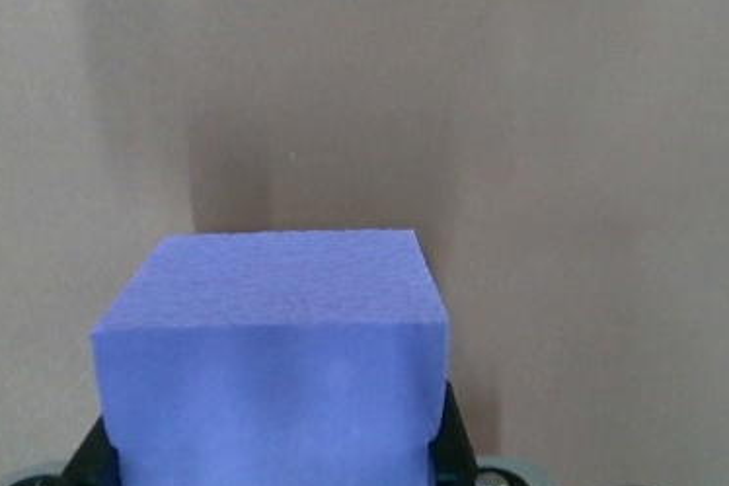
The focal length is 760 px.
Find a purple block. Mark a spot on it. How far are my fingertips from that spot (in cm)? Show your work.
Where the fingertips would meet: pixel (284, 414), depth ≈ 16.4 cm
Purple block: pixel (271, 365), depth ≈ 12.5 cm
Ahead = object depth − fingertip depth = 12.5 − 16.4 = -3.9 cm
Right of the fingertips ≈ 0.1 cm
Down from the fingertips ≈ -2.2 cm
Distance = √(ahead² + right² + down²) = √((-3.9)² + 0.1² + (-2.2)²) = 4.5 cm
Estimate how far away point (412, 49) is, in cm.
20.0
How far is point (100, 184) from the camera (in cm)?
19.8
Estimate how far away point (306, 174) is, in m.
0.20
